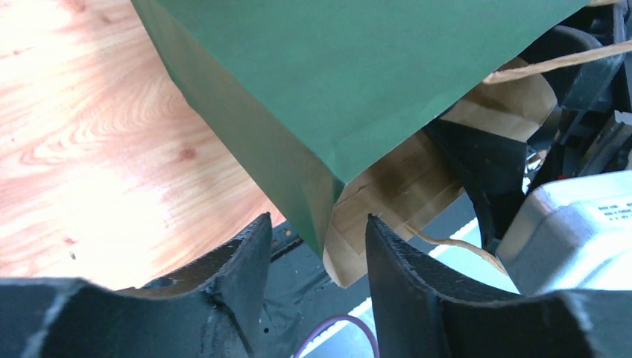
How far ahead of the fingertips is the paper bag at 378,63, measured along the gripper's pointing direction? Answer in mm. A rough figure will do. 19
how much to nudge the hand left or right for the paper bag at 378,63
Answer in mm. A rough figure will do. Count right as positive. 20
